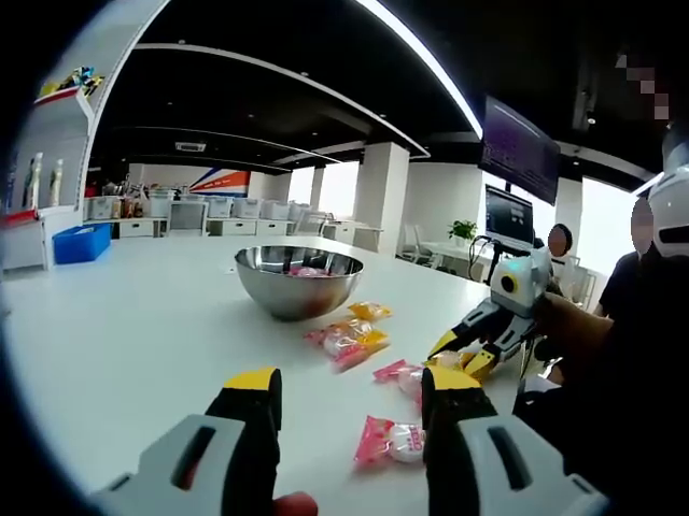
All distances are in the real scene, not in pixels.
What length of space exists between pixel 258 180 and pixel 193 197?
5009 mm

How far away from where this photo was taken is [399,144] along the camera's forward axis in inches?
171.56

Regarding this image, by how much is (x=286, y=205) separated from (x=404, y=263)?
2.120m

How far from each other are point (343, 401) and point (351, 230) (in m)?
3.350

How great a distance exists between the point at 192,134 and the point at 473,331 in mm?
6431

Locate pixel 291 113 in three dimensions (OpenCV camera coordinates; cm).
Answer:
(-111.5, -273.0, 340.6)

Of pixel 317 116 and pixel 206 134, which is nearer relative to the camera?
pixel 317 116

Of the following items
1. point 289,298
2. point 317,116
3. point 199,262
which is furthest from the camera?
point 317,116

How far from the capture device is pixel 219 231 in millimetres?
2108

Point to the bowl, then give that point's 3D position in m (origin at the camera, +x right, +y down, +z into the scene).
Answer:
[298,282], at (-0.061, 0.023, 0.255)

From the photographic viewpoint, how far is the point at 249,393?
0.075 m

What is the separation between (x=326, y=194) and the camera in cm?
569.7

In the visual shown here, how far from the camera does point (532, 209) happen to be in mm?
889

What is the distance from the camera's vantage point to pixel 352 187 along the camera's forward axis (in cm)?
525.3

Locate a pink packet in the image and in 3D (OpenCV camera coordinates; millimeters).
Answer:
[390, 442], at (27, 129, 124)

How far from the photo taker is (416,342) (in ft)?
1.021

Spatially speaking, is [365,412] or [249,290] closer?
[365,412]

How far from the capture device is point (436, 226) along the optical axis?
471.3cm

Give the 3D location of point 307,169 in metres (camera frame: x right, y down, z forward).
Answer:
(-1.242, -2.584, 5.859)
